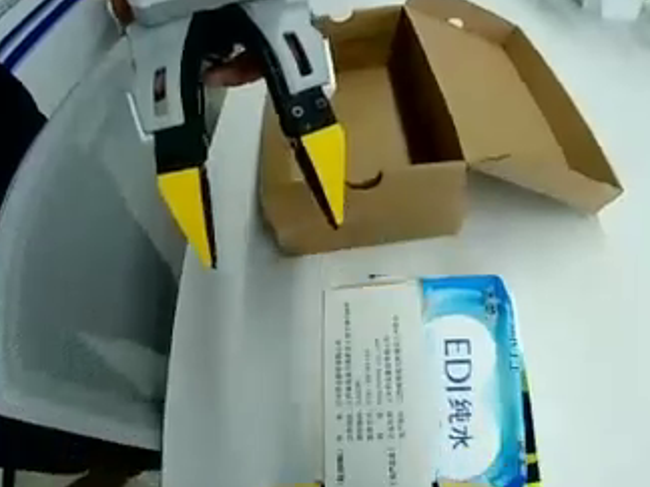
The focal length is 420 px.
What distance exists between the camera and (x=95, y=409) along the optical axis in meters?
0.273

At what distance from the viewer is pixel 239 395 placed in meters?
0.315

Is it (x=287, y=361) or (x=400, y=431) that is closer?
(x=400, y=431)

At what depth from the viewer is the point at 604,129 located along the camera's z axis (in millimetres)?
410

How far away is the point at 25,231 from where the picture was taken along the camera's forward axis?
0.287 m

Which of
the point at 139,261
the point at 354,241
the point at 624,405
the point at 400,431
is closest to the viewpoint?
the point at 400,431

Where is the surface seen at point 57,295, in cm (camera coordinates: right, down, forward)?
(-22.0, 3.4, 29.4)

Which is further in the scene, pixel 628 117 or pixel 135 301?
pixel 628 117

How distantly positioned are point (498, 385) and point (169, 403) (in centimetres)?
26.0

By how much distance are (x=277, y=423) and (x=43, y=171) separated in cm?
30.5

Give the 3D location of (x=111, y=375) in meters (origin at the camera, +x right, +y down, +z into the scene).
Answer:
(-0.178, 0.101, 0.303)

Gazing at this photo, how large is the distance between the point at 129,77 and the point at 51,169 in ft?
0.543

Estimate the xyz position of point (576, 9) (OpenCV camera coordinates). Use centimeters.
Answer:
(44.4, -46.2, 59.9)

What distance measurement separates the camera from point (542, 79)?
41.7cm

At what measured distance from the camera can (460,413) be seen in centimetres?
24.2

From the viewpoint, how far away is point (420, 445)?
94 mm

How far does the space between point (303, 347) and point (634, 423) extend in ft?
0.891

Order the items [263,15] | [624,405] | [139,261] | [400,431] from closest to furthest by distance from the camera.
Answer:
[400,431], [263,15], [624,405], [139,261]

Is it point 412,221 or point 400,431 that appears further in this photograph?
point 412,221

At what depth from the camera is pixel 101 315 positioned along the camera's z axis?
0.325m

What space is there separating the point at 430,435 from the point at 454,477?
16.8 centimetres

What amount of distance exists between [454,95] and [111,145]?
349mm

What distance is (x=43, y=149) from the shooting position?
1.099 ft
